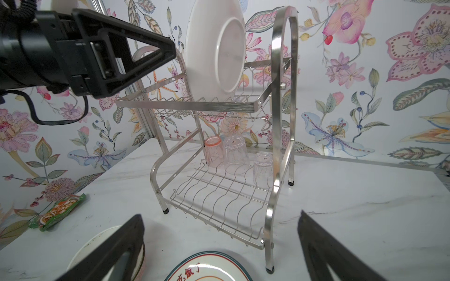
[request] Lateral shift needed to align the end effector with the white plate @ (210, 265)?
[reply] Left 1.6 centimeters
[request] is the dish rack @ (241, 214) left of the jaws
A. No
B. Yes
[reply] A
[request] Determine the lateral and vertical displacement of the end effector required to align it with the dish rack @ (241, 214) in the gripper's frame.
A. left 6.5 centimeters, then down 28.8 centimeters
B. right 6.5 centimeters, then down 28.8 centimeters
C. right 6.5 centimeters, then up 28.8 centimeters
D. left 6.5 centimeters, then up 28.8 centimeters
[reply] B
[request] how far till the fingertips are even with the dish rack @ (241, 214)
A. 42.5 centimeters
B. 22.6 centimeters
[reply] B
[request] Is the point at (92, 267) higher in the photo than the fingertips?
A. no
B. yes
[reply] A
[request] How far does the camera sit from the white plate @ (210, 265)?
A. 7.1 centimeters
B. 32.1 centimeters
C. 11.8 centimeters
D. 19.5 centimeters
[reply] B
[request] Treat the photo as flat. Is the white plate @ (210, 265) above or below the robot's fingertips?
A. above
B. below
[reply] B
